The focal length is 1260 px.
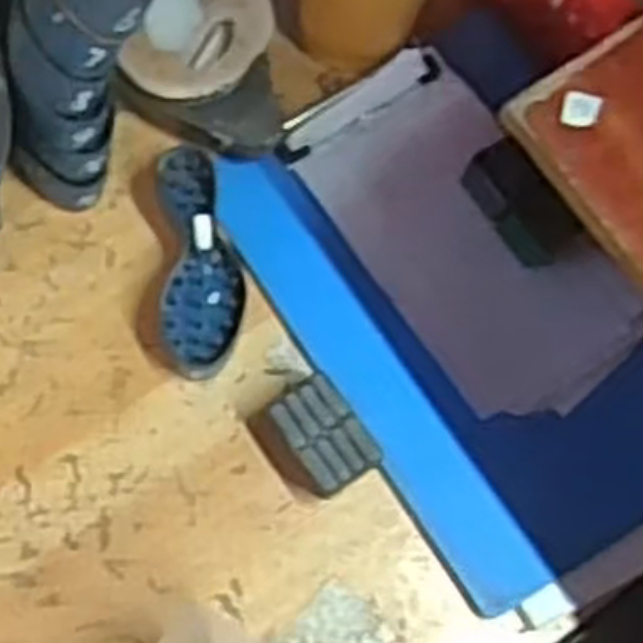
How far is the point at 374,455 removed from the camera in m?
0.71

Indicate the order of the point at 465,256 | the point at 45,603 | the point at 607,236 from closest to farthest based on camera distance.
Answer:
the point at 607,236
the point at 45,603
the point at 465,256

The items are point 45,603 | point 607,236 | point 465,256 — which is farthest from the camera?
point 465,256

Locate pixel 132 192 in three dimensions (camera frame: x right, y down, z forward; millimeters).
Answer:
(-117, -80, 776)

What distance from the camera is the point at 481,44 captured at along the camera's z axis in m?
0.82

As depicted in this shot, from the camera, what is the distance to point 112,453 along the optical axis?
726mm

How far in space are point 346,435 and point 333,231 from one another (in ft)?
0.45

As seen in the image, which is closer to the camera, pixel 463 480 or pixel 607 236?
pixel 607 236

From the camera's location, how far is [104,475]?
72.0cm

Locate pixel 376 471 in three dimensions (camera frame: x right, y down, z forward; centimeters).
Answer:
(3.1, 8.7, 74.4)

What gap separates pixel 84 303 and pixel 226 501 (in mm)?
147

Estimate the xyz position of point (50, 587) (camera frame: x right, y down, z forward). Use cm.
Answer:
(-15.1, 14.9, 69.5)

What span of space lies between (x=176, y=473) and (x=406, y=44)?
1.024 feet

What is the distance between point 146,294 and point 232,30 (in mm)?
167

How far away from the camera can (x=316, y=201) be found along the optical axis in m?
0.78

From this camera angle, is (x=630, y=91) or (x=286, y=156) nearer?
(x=630, y=91)

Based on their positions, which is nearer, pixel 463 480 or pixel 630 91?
pixel 630 91

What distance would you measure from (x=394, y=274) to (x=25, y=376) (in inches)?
8.99

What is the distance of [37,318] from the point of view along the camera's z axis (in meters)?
0.74

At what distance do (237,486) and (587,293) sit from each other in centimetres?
23.2

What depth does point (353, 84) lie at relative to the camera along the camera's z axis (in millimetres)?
810

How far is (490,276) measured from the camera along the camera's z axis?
76.3 cm

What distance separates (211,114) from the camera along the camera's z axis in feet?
2.50
